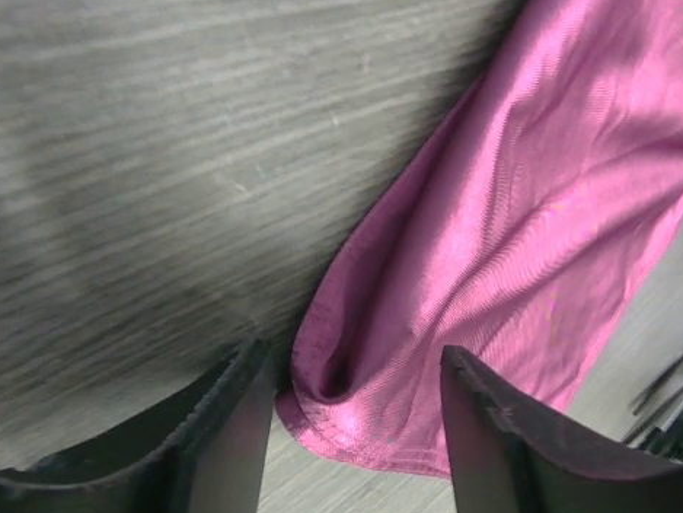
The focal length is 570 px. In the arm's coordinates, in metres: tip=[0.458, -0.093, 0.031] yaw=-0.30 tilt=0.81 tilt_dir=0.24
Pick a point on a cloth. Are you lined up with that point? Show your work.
Cloth: at (511, 245)
Where the gripper would land if lowered vertically: (311, 322)
Gap right in the picture ~ 0.092 m
Gap up in the picture ~ -0.004 m
Picture right, in the arm's axes = (cos(yaw), sin(yaw)) = (cos(-0.30), sin(-0.30)) = (0.955, -0.296)
Picture up, in the arm's axes = (-sin(yaw), cos(yaw)) = (0.296, 0.955)
Move = gap right * picture right + gap up * picture up = 0.092 * (0.955, -0.296) + (-0.004) * (0.296, 0.955) = (0.087, -0.031) m
Target = tip + move = (0.458, -0.093) + (0.087, -0.031) = (0.545, -0.124) m
Distance to move = sqrt(0.087**2 + (-0.031)**2) = 0.092 m
Lined up (within 0.02 m)? 0.092 >= 0.02, so no
